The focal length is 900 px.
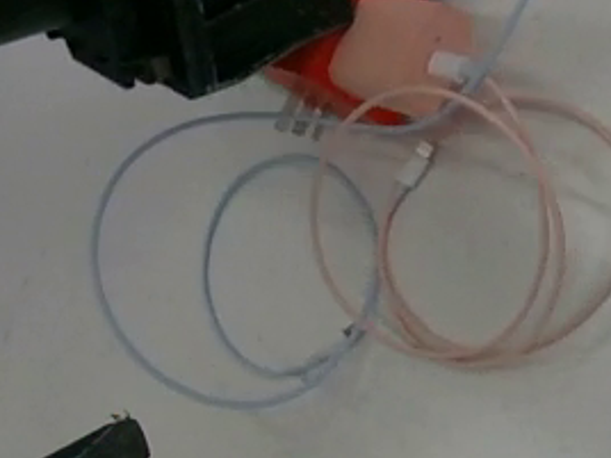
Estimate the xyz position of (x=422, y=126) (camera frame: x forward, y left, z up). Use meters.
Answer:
(0.401, -0.052, 0.045)

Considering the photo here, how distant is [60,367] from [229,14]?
26.8cm

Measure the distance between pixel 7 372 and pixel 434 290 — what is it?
0.29 metres

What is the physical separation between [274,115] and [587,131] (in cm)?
16.9

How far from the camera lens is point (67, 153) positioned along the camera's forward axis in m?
0.56

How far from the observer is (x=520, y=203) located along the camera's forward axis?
364mm

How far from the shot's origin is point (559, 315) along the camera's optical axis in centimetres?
33.9

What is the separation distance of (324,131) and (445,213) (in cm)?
8.5

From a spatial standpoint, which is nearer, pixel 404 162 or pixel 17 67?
pixel 404 162

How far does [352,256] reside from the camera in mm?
410

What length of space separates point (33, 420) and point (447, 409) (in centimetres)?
26.8

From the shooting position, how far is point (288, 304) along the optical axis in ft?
1.40

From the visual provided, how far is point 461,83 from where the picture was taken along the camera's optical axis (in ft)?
1.17

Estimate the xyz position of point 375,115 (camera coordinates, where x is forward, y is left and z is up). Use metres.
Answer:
(0.393, -0.031, 0.048)

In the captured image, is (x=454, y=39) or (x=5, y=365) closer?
(x=454, y=39)

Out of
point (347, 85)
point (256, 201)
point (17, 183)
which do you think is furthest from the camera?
point (17, 183)

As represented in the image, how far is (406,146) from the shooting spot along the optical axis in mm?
408

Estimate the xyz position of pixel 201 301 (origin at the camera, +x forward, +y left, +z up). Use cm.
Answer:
(46.1, 5.1, -3.7)

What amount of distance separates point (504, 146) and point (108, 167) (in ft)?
0.83

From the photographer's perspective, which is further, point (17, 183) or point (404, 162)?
point (17, 183)

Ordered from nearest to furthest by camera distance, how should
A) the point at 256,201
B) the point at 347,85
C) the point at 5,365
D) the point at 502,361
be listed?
1. the point at 502,361
2. the point at 347,85
3. the point at 256,201
4. the point at 5,365

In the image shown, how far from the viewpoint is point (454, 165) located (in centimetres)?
38.9

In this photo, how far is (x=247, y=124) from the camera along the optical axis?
0.48 meters
